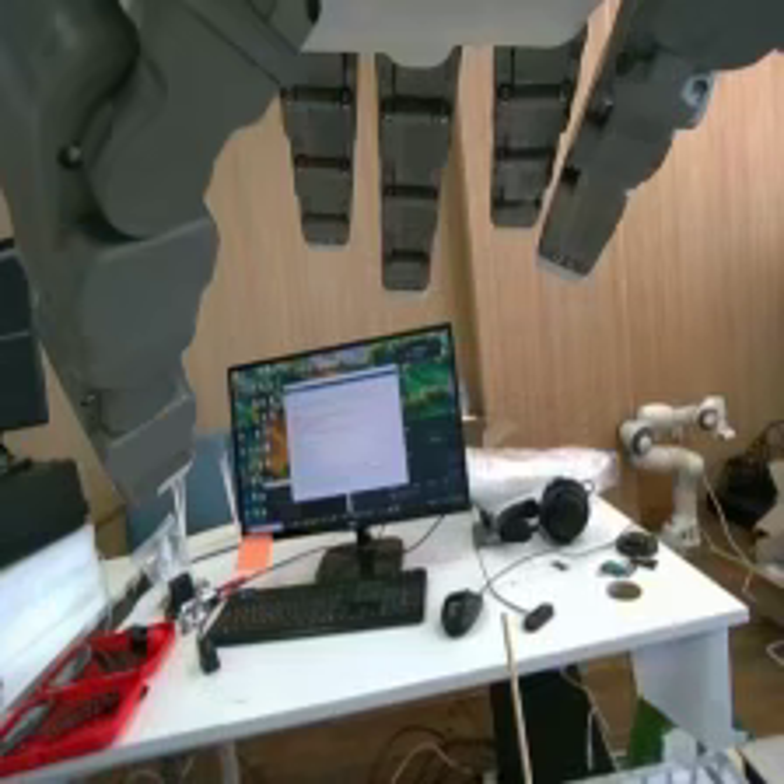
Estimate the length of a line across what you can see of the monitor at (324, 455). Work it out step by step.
Real span ~ 54.3 cm
Endpoints: (234, 465), (464, 442)
Apparent span = sqrt((464 - 234)**2 + (465 - 442)**2) = 231 px
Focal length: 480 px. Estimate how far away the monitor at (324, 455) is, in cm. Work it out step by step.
Depth = focal length * real span / apparent span = 480 * 54.3 / 231 = 112.8 cm
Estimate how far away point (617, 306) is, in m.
2.69
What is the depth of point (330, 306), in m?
2.75
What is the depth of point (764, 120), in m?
2.72
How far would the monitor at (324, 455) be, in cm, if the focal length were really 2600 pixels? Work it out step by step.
Depth = focal length * real span / apparent span = 2600 * 54.3 / 231 = 611.2 cm
